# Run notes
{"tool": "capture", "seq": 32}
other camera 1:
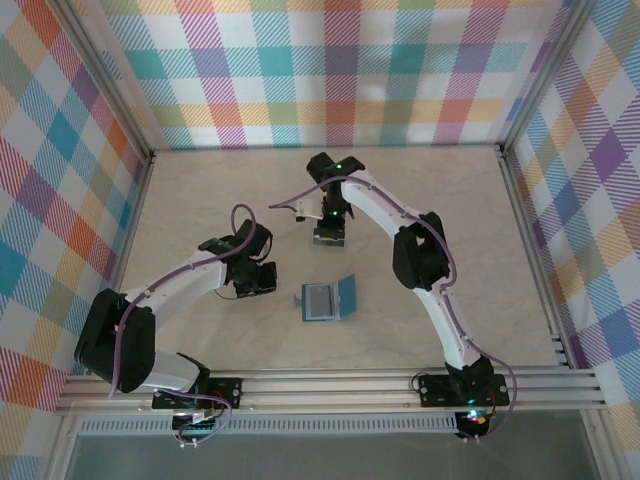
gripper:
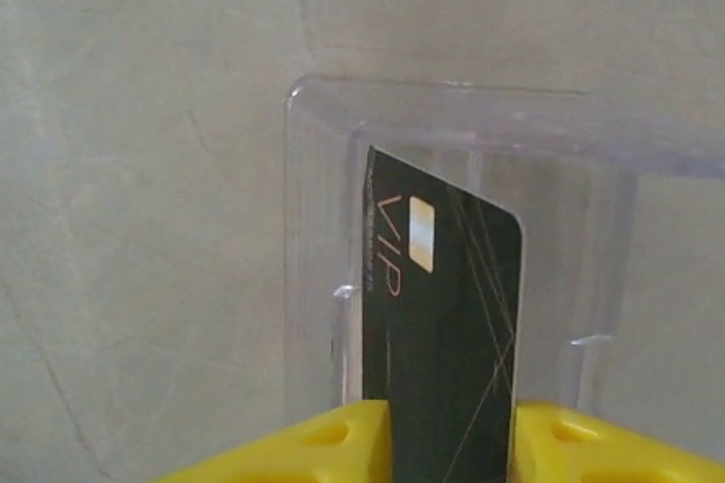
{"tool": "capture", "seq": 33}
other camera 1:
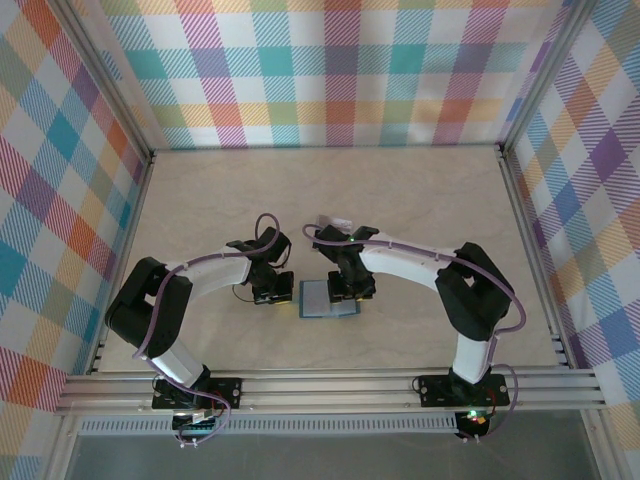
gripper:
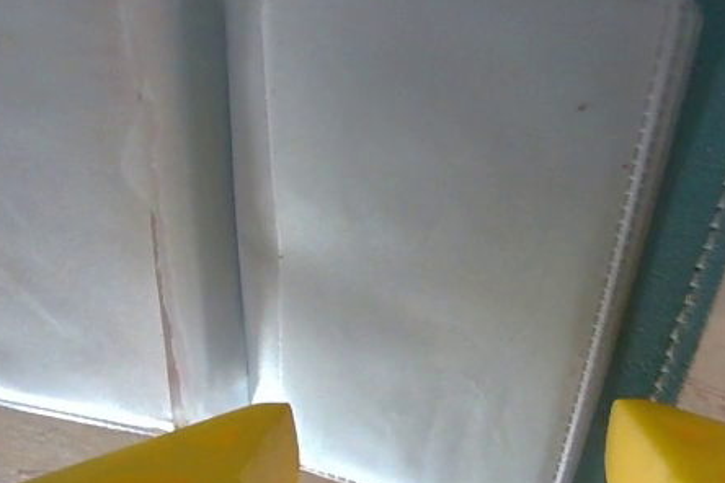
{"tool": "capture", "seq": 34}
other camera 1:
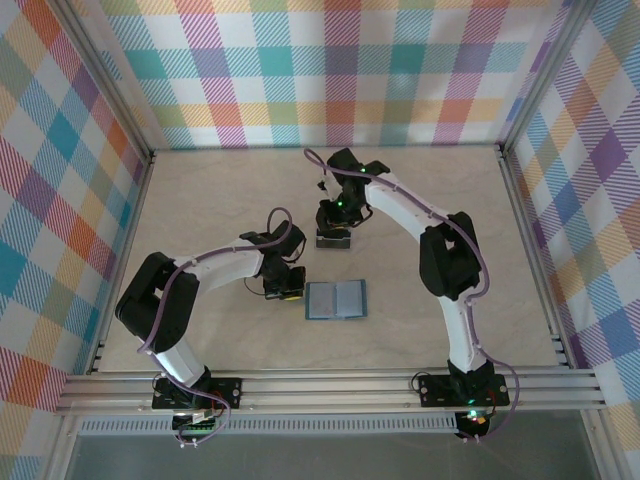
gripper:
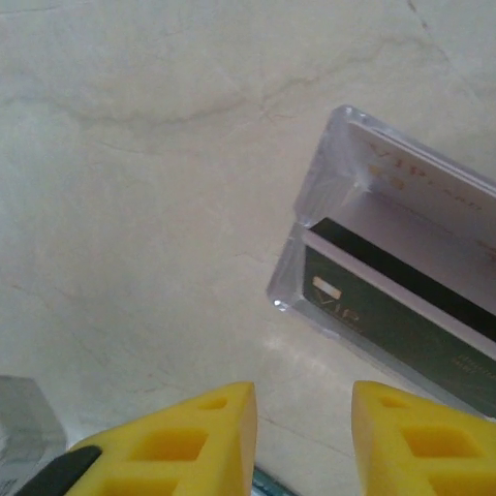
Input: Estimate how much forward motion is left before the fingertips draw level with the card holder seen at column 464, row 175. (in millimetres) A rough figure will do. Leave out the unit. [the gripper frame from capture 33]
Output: 23
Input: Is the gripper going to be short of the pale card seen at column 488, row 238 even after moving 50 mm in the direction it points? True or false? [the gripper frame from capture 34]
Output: false
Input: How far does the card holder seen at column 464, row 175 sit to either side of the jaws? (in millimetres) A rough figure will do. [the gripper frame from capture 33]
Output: right: 2
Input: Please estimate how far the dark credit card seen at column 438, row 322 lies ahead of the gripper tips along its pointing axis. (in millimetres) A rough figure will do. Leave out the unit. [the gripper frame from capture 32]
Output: 7
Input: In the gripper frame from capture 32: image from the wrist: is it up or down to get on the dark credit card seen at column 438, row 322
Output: up
